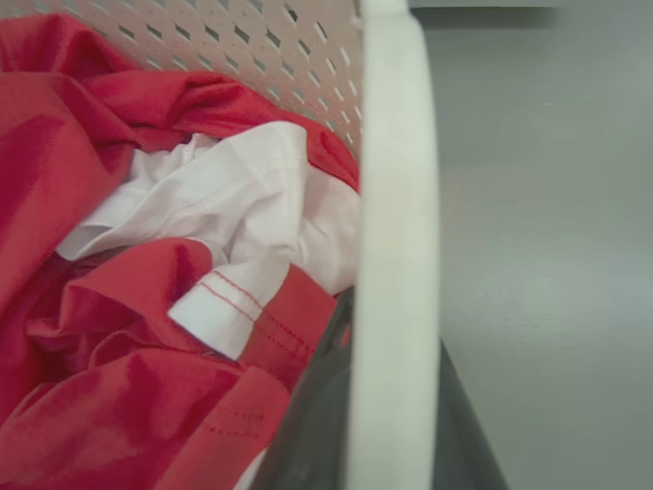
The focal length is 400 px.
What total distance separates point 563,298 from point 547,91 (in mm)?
111

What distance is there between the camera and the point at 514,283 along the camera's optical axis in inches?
7.44

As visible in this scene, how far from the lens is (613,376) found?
0.166 m

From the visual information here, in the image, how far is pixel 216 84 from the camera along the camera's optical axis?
190 mm

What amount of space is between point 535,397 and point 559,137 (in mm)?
134

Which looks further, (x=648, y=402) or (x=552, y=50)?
(x=552, y=50)

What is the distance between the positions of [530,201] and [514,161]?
0.023m

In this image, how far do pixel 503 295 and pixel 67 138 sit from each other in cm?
19.3

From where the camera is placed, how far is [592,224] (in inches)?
7.24

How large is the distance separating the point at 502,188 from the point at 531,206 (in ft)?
0.058

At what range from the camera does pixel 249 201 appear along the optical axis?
161mm

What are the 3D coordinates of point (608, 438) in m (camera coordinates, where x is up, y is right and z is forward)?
(-0.090, 0.132, 0.161)

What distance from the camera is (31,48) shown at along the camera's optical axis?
0.178 m

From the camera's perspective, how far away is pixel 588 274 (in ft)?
0.588

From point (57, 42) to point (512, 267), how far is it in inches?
8.54

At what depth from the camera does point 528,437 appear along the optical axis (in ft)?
0.561

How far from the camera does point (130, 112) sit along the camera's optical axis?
0.185 metres

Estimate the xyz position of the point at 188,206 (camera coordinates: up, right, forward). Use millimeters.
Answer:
(14, -51, 164)

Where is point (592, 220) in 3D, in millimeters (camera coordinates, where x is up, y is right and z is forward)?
(13, 132, 184)
